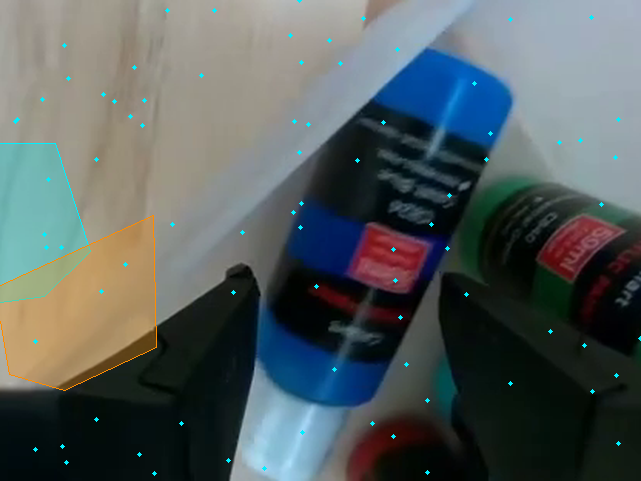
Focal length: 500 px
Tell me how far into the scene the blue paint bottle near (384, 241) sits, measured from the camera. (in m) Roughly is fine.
0.09 m

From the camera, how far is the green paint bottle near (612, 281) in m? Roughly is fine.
0.08 m

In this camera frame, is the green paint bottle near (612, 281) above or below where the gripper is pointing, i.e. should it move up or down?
up

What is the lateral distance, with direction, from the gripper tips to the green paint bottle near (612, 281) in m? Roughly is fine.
right by 0.04 m

